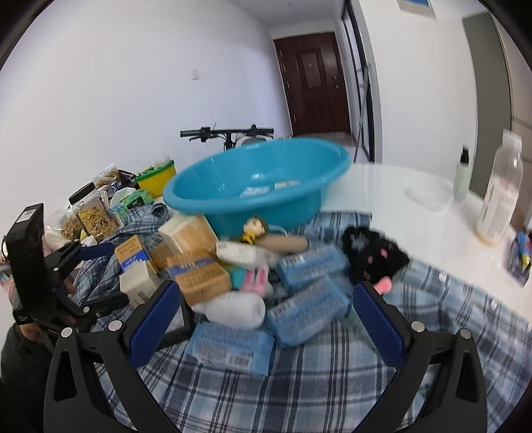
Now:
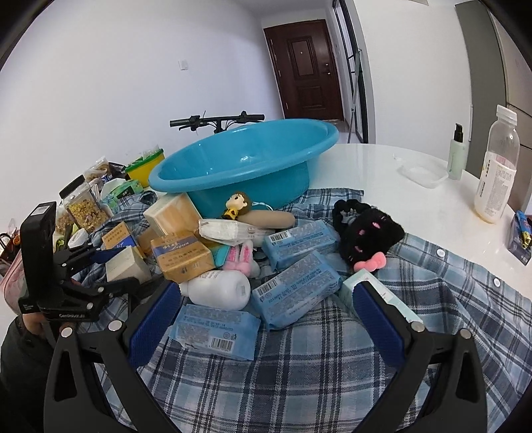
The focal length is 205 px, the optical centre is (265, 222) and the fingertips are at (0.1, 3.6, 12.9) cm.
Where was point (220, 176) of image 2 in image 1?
[238, 201]
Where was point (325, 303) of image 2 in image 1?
[334, 324]
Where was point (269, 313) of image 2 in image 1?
[284, 333]
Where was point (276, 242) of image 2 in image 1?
[290, 266]
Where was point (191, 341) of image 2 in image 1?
[208, 357]
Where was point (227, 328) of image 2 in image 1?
[244, 347]
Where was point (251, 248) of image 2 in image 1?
[267, 271]
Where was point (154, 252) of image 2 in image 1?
[170, 269]
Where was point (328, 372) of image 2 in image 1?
[335, 386]
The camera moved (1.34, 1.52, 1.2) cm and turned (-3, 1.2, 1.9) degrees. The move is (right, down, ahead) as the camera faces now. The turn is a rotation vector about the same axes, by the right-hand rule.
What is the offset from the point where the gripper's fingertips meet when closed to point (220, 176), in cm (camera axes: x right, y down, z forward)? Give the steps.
Same point in image 1: (238, 201)
Lens distortion: too large to triangulate
Depth ≈ 21.5 cm
Right of the camera ≈ -4.9 cm
Down from the camera ≈ -5.0 cm
Offset = (right, down, depth) - fingertips = (-4.9, -5.0, 21.5) - (0.1, 3.6, 12.9) = (-5.0, -8.6, 8.6) cm
Is that point where the fingertips would close? no
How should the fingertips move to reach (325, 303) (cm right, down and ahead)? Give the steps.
Same point in image 1: (334, 324)
Lens distortion: too large to triangulate
Depth ≈ 16.8 cm
Right of the camera ≈ 5.4 cm
Down from the camera ≈ 7.3 cm
Offset = (right, down, depth) - fingertips = (5.4, 7.3, 16.8) - (0.1, 3.6, 12.9) = (5.3, 3.7, 3.9) cm
Is that point where the fingertips would close? no
